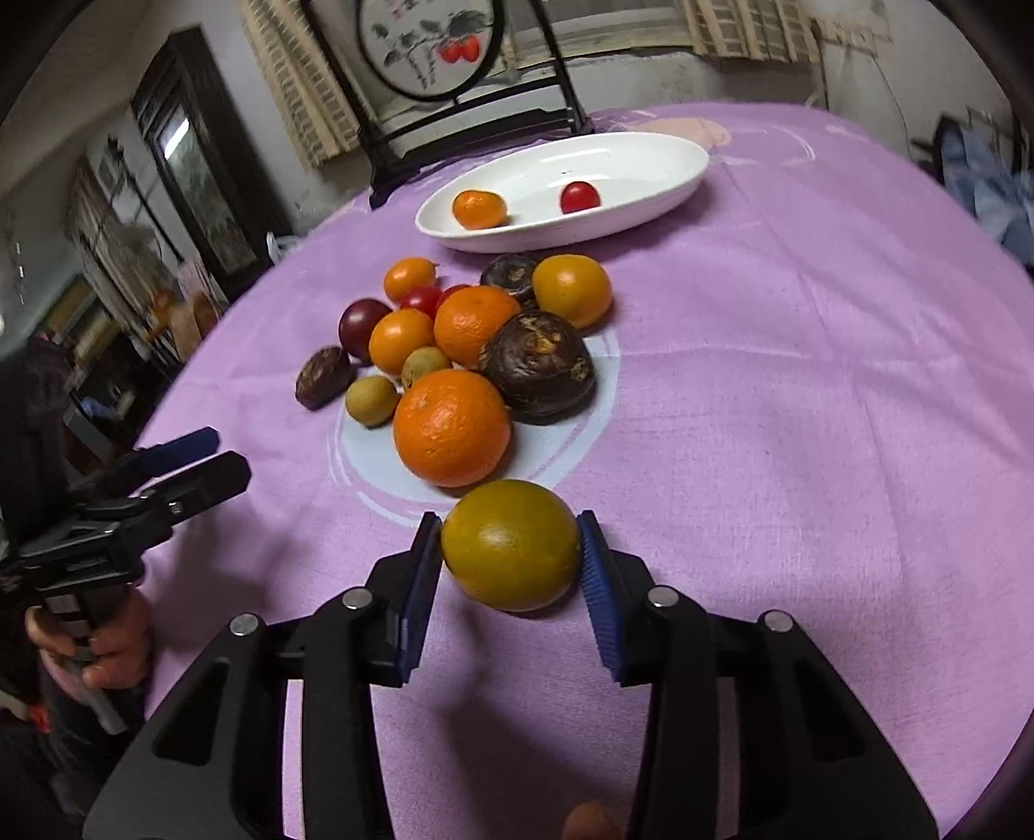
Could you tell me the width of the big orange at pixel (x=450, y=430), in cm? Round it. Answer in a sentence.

Edge to edge, the big orange at pixel (x=450, y=430) spans 4cm.

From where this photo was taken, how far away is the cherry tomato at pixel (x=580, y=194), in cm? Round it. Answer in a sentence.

The cherry tomato at pixel (x=580, y=194) is at a depth of 24cm.

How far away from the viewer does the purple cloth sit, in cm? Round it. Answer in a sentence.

The camera sees the purple cloth at a depth of 12cm.

